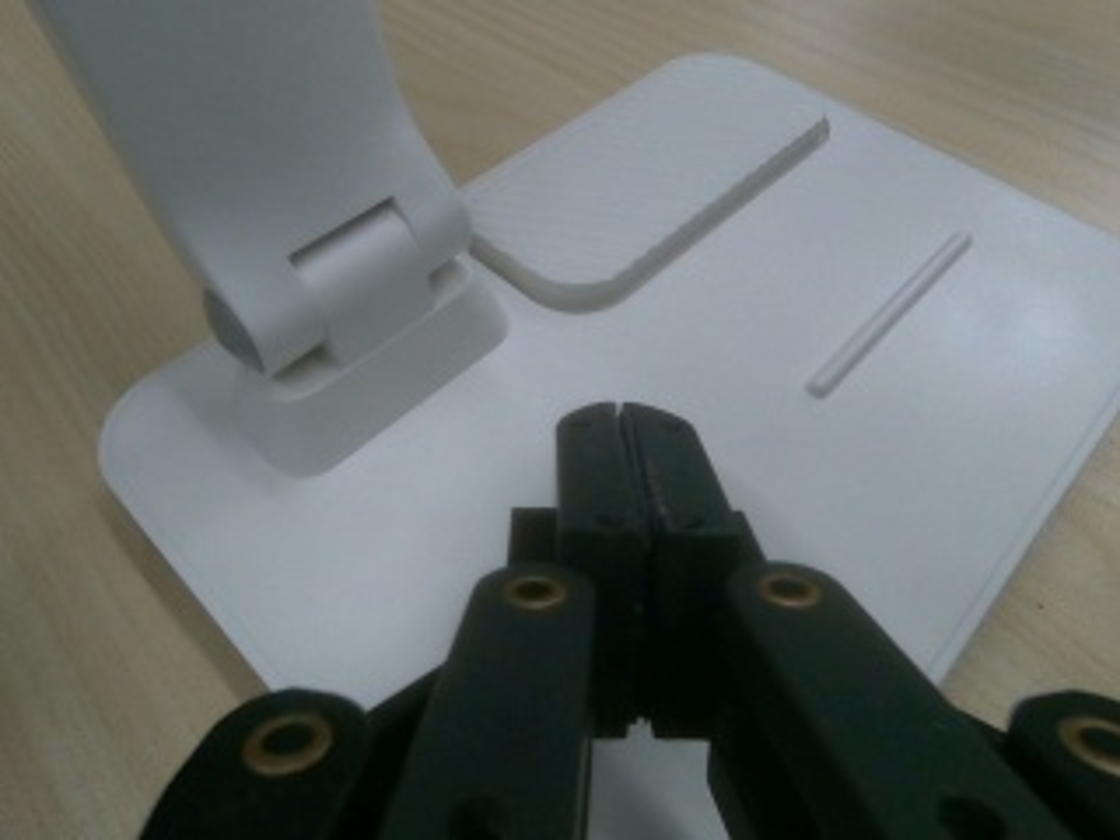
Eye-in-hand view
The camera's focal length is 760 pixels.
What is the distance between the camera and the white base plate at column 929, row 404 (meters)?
0.127 m
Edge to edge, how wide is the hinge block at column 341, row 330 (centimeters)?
1.6 cm
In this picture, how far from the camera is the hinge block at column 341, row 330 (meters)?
0.107 m
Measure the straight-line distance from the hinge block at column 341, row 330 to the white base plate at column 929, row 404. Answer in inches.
3.7 in
